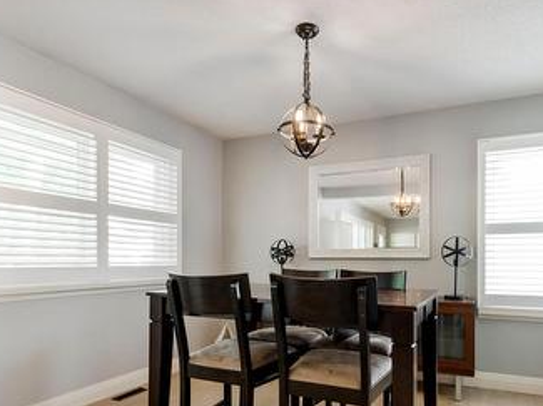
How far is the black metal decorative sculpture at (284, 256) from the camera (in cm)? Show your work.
Edges: (291, 242), (272, 261)
Real size ≈ 29.9 cm
Apparent size = √((291 − 272)² + (261 − 242)²) = 27 px
Focal length ≈ 400 px
Distance from the camera = focal length × real size / apparent size = 400 × 29.9 / 27 = 443.0 cm
